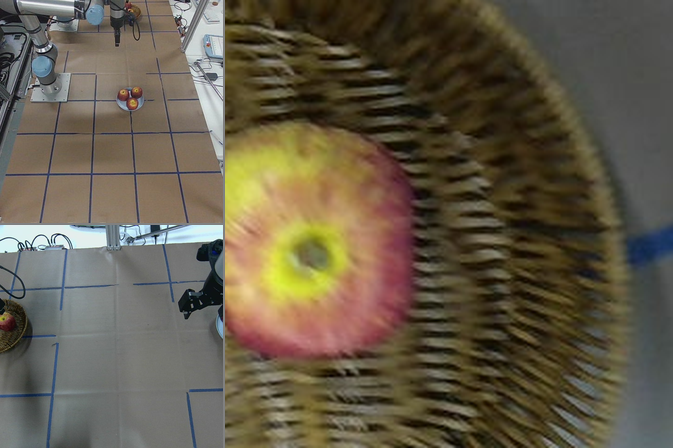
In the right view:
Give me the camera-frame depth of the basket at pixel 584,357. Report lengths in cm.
Around 30.6 cm.
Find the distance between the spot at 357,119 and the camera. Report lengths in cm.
31.2 cm.
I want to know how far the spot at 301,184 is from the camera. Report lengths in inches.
The depth is 10.3 in.
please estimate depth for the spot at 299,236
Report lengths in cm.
Its depth is about 26.2 cm.
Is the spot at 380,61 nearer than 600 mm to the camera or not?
yep
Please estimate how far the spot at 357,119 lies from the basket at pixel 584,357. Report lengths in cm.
Close to 10.5 cm.
